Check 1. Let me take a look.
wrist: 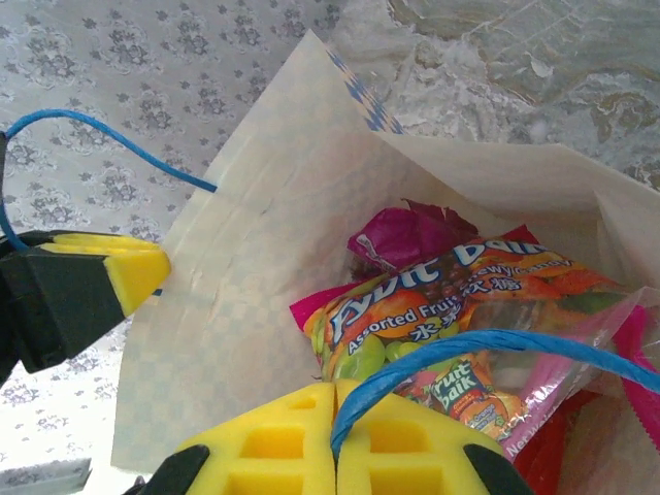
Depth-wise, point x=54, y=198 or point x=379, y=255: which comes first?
point x=379, y=255

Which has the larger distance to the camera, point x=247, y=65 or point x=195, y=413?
point x=247, y=65

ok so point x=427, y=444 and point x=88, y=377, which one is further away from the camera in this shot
point x=88, y=377

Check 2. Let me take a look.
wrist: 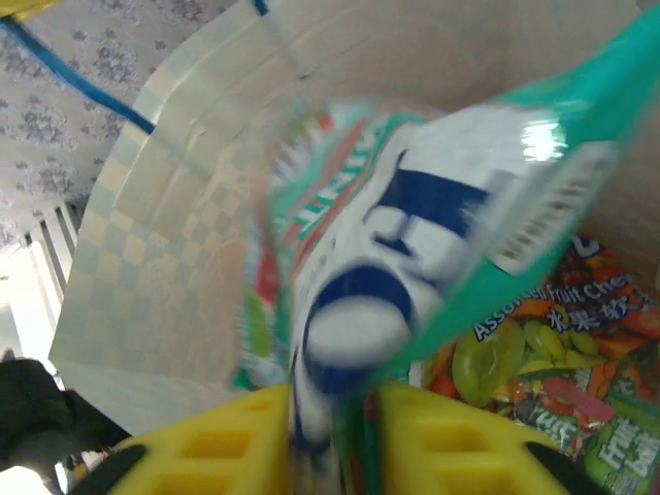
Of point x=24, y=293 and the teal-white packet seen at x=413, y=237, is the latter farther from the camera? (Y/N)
N

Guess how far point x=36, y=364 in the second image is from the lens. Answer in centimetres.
around 35.9 cm

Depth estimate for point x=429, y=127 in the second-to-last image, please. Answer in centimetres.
around 47.7 cm

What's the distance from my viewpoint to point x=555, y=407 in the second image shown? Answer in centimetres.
around 16.3 cm

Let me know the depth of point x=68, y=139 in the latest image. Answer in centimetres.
around 51.2 cm

